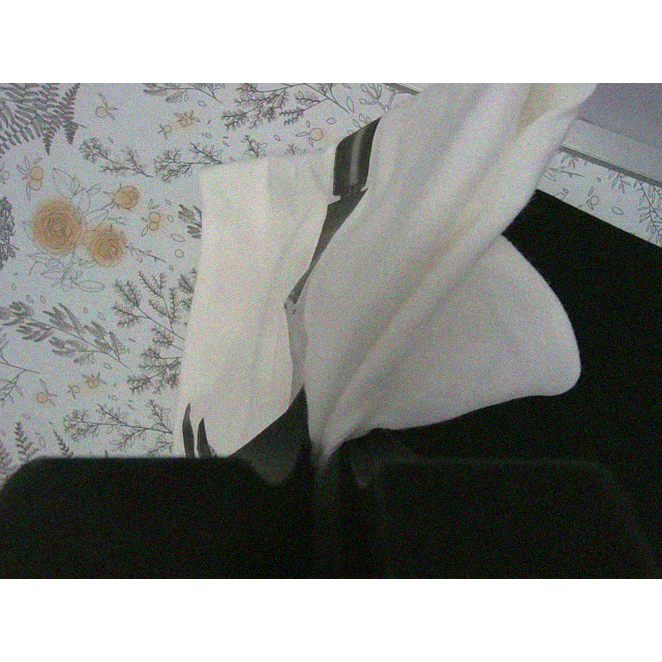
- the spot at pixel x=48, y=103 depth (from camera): 297 mm
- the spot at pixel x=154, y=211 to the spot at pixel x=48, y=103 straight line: 115 mm
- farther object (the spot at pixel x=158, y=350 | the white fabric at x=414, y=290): The spot at pixel x=158, y=350
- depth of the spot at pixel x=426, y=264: 112 mm
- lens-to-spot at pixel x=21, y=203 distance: 300 mm
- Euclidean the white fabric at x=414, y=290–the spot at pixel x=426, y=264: 8 mm
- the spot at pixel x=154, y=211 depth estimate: 293 mm
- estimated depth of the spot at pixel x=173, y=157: 291 mm
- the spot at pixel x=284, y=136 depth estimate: 285 mm
